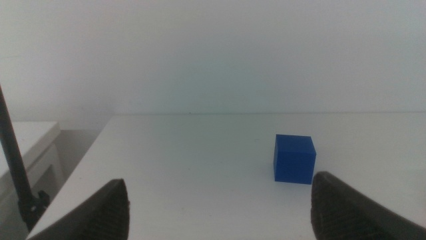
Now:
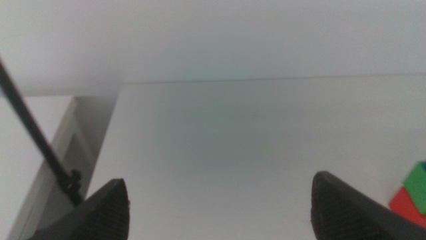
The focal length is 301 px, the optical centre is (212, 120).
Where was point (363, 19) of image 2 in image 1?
[357, 47]
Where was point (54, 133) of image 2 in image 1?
[28, 149]
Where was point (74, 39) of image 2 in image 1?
[70, 61]
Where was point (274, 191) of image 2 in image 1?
[281, 203]
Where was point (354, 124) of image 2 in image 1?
[364, 147]
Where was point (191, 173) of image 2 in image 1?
[180, 186]
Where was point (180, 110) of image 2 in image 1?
[172, 134]
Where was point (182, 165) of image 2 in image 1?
[170, 179]
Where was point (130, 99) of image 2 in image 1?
[119, 126]
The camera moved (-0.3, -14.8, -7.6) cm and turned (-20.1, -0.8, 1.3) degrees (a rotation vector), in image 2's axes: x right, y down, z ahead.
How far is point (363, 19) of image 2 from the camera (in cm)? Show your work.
Match in image 1: (357, 47)
Lens distortion: small
With the camera's turn undone = (357, 47) rotated by (20.1, 0.8, -1.3) degrees = (384, -86)
Disparity in y = -86 - 19 = -105 px
Pixels from centre = -86 - 120 = -206 px
Depth = (focal length × move down - pixels from centre × move ahead) / disparity = (301 × (-14.8) - (-206) × (-7.6)) / (-105) = (-4454.8 - 1565.6) / (-105) = -6020.4 / (-105) = 57.3 cm
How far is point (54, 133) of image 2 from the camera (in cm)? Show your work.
Match in image 1: (28, 149)
Lens distortion: small
With the camera's turn undone = (28, 149) rotated by (20.1, 0.8, -1.3) degrees = (29, 46)
Disparity in y = 46 - 133 = -87 px
Pixels from centre = 46 - 120 = -74 px
Depth = (focal length × move down - pixels from centre × move ahead) / disparity = (301 × (-14.8) - (-74) × (-7.6)) / (-87) = (-4454.8 - 562.4) / (-87) = -5017.2 / (-87) = 57.7 cm
